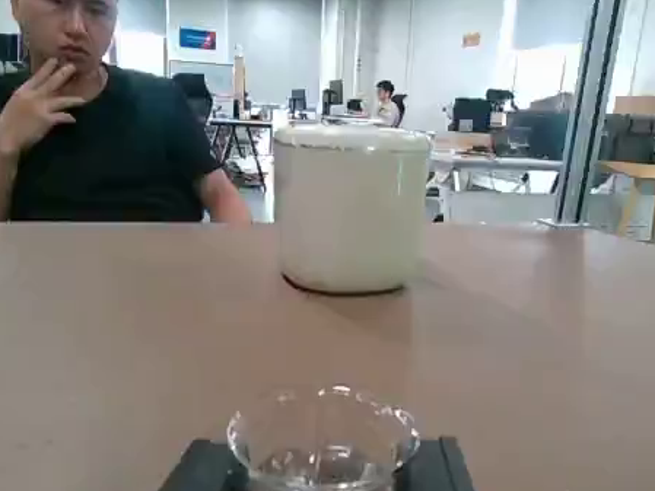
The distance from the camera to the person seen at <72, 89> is 108.6 cm.
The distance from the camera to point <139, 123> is 117.2 cm.
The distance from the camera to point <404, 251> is 49.0 cm.
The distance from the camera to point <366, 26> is 677.3 cm.
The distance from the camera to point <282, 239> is 50.2 cm.
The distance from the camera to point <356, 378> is 33.2 cm.
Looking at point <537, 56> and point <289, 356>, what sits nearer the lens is point <289, 356>.
